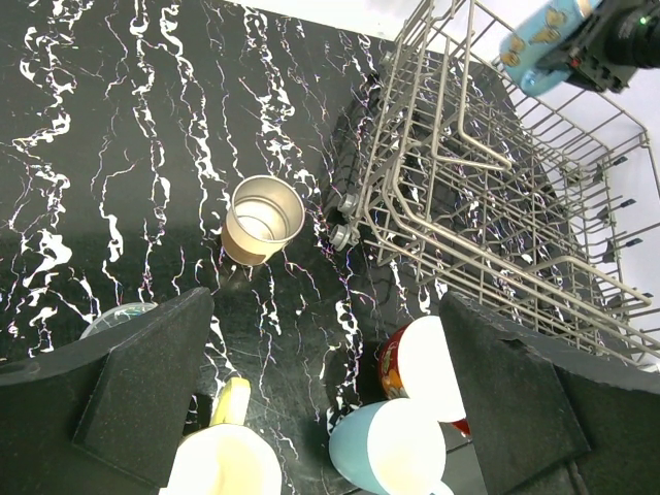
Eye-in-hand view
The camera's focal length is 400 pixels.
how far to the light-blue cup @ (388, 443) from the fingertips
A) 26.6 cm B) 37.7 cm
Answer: A
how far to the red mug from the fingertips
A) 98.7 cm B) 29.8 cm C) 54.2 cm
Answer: B
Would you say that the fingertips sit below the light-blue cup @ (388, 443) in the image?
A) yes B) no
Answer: B
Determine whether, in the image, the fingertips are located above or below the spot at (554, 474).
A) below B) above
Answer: B
